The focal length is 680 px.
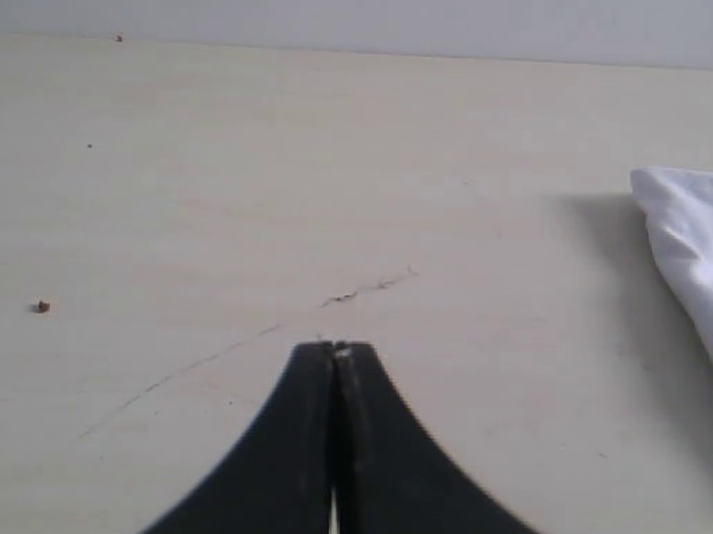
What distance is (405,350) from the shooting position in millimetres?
357

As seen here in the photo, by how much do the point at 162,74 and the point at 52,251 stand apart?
251mm

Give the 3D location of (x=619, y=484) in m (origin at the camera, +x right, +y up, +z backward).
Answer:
(0.111, -0.092, -0.307)

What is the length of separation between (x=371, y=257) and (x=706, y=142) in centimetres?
31.4

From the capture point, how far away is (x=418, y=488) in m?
0.08

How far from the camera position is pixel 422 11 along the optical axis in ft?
2.05

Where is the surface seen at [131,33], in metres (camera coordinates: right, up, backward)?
(-0.218, 0.226, -0.641)

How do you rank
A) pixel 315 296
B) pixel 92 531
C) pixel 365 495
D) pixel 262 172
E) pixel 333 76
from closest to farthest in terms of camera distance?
pixel 365 495, pixel 92 531, pixel 315 296, pixel 262 172, pixel 333 76

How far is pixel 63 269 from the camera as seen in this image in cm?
38.8

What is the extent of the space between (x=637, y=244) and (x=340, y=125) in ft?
0.77

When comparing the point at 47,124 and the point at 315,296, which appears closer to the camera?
the point at 315,296

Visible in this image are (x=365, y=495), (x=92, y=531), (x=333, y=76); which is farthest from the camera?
(x=333, y=76)

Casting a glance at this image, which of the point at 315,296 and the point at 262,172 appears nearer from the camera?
the point at 315,296

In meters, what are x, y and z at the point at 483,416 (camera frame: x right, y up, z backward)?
(0.059, -0.069, -0.328)

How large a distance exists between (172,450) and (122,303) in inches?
3.97

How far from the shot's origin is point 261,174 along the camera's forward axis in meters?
0.48

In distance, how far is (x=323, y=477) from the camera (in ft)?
0.26

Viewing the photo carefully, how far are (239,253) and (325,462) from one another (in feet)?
1.08

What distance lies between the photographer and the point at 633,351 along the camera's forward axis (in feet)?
1.20

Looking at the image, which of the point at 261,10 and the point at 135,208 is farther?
the point at 261,10

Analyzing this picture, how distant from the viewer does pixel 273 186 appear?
46.5cm

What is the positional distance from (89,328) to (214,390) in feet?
0.26

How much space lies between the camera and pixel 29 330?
35.2 cm
